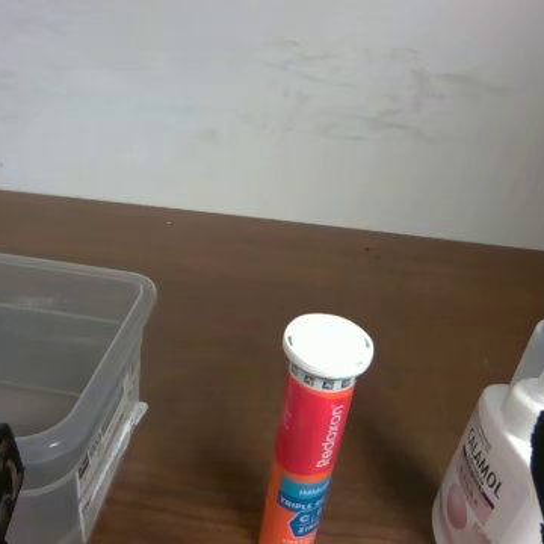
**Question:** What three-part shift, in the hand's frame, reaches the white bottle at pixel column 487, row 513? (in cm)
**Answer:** right: 10.3 centimetres, down: 11.8 centimetres and forward: 8.2 centimetres

